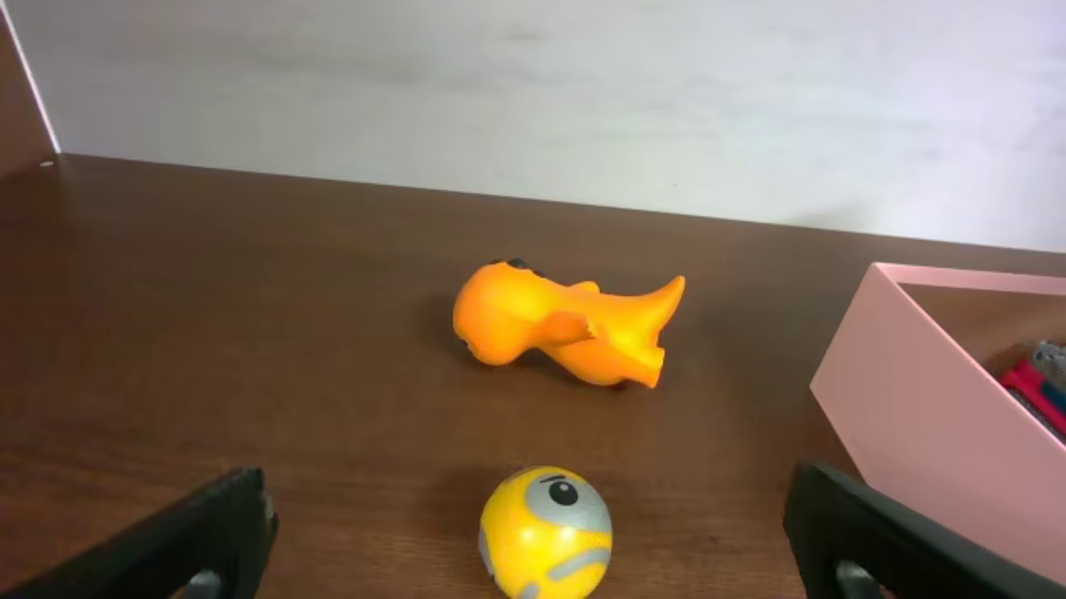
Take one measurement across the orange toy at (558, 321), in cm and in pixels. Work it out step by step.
Real span ≈ 12.8 cm
Edge pixels: (455, 311), (659, 332)
Span in pixels = sqrt((659 - 455)^2 + (332 - 311)^2) = 205 px
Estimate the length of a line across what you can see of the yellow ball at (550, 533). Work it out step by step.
Real span ≈ 5.5 cm
Edge pixels: (480, 533), (610, 533)
Span in pixels = 610 - 480 = 130 px
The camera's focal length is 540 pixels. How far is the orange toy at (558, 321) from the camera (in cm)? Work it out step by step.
Distance from the camera = focal length * real span / span in pixels = 540 * 12.8 / 205 = 33.7 cm
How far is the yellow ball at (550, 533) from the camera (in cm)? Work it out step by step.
Distance from the camera = focal length * real span / span in pixels = 540 * 5.5 / 130 = 22.8 cm
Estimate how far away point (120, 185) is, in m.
0.556
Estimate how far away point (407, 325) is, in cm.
40.0
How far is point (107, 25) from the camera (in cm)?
54.4
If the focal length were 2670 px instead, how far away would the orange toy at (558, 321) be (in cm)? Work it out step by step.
Distance from the camera = focal length * real span / span in pixels = 2670 * 12.8 / 205 = 166.7 cm
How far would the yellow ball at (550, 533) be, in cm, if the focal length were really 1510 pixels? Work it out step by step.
Distance from the camera = focal length * real span / span in pixels = 1510 * 5.5 / 130 = 63.9 cm
